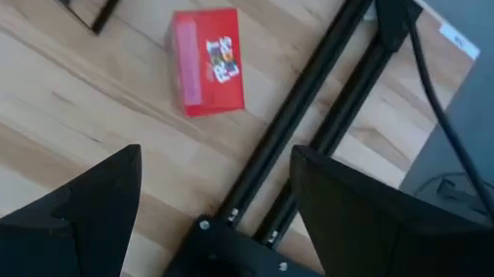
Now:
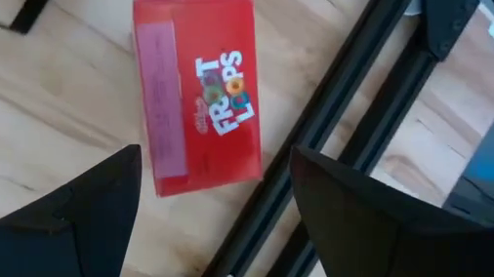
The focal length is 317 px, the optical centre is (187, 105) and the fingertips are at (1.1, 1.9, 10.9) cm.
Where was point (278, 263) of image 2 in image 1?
[273, 207]
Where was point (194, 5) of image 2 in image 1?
[206, 14]
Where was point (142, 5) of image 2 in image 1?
[178, 14]
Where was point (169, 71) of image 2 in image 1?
[192, 49]
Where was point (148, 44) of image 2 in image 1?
[182, 35]
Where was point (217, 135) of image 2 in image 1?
[219, 82]
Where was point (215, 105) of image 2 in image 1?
[217, 66]
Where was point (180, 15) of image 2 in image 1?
[198, 20]
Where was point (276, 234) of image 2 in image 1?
[271, 184]
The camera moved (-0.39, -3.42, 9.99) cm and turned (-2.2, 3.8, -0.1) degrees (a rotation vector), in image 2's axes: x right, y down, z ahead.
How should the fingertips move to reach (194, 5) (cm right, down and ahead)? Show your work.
In image 1: (206, 14)
Lens distortion: small, but the parallax is too slight for a reliable depth
Estimated depth ~ 10.7 cm
Right of the camera = (x - centre x) * depth / focal length = (194 - 187) * 10.7 / 317 = 0.2 cm
Down from the camera = (y - centre y) * depth / focal length = (5 - 105) * 10.7 / 317 = -3.4 cm
From the fingertips = (right, down, depth) - fingertips = (0.2, -3.4, 10.7) - (1.1, 1.9, 10.9) = (-0.9, -5.3, -0.2) cm
Would the fingertips close on that exact spot? no
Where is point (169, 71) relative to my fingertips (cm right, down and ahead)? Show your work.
In image 1: (192, 49)
Lens distortion: small
Corrected for the turn = (192, 49) rotated by (2.2, -3.8, 0.1) degrees = (171, 36)
Parallax in y = 36 - 71 = -35 px
Pixels from centre = 36 - 105 = -69 px
Depth = (focal length * move down - pixels from centre * move ahead) / parallax = (317 * (-3.42) - (-69) * 9.99) / (-35) = (-1084.14 - (-689.31)) / (-35) = -394.83 / (-35) = 11.3 cm
Right of the camera = (x - centre x) * depth / focal length = (169 - 187) * 11.3 / 317 = -0.6 cm
Down from the camera = (y - centre y) * depth / focal length = (71 - 105) * 11.3 / 317 = -1.2 cm
From the fingertips = (right, down, depth) - fingertips = (-0.6, -1.2, 11.3) - (1.1, 1.9, 10.9) = (-1.7, -3.1, 0.4) cm
Would the fingertips close on that exact spot? no
